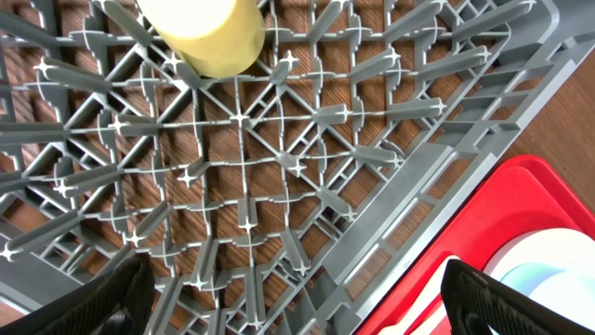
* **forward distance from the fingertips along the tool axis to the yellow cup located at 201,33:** 11 centimeters
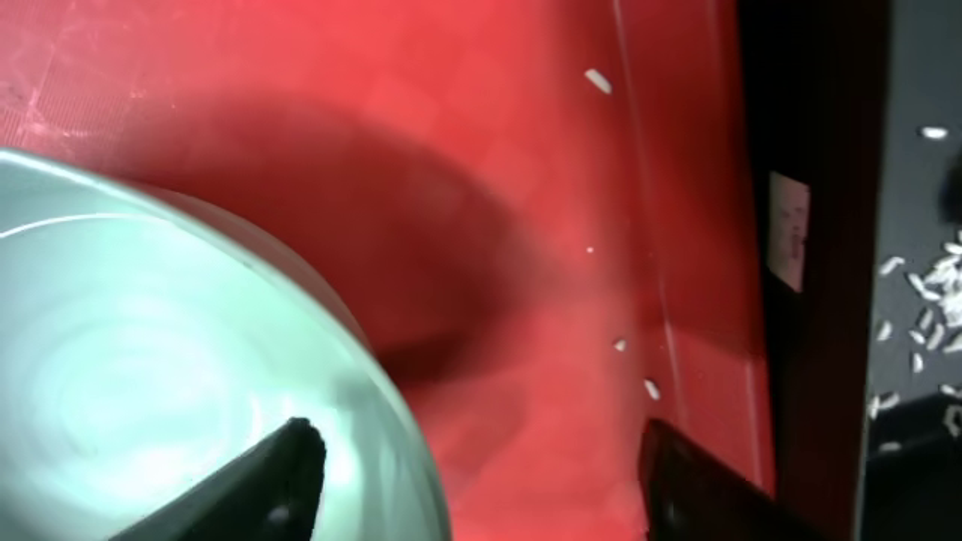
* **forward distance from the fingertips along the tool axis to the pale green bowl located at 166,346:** 1 centimeter
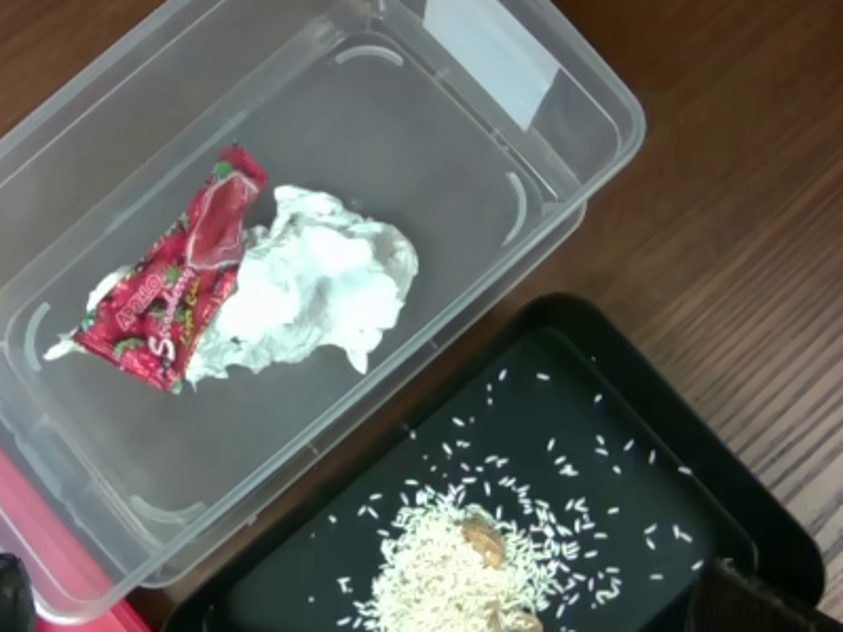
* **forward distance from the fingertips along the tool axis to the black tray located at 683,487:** 22 centimeters
